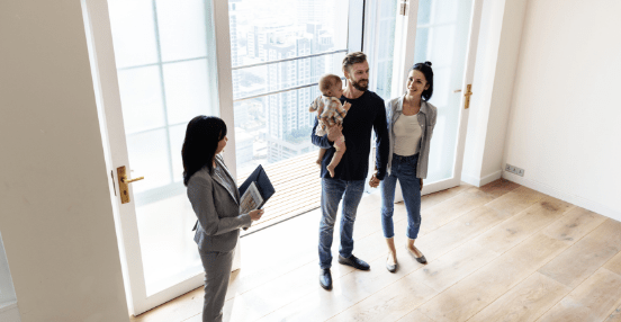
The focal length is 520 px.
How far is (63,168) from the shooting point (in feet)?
7.80

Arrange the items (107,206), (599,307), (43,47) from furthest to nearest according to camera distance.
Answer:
(599,307) > (107,206) > (43,47)

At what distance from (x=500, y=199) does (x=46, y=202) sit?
3637mm

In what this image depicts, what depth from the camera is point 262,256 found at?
12.2 ft

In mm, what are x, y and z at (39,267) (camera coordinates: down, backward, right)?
(495, -2439, -1262)

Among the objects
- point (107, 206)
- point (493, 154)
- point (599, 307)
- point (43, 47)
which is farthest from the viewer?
point (493, 154)

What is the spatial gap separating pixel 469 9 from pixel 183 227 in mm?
2860

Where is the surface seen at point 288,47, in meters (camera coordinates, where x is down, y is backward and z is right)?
(-1.08, -4.90, -0.21)

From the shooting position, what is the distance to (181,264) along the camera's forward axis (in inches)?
128

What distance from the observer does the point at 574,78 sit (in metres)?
4.22

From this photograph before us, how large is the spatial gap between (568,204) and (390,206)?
6.57ft

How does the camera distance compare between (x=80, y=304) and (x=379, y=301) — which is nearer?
(x=80, y=304)

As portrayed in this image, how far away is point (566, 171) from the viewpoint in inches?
176

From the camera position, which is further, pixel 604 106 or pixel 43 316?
pixel 604 106

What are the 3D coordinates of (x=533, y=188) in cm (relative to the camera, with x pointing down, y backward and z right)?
(26, -476, 208)

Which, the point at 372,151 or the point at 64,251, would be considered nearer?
the point at 64,251

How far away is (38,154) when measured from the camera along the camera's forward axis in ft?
7.52

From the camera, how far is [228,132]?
3.06m

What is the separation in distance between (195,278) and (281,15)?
8.60 feet

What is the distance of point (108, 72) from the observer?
2.52 m

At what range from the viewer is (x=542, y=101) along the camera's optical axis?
14.7 feet

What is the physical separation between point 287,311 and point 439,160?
2.20 m

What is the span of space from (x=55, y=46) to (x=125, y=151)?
0.68m
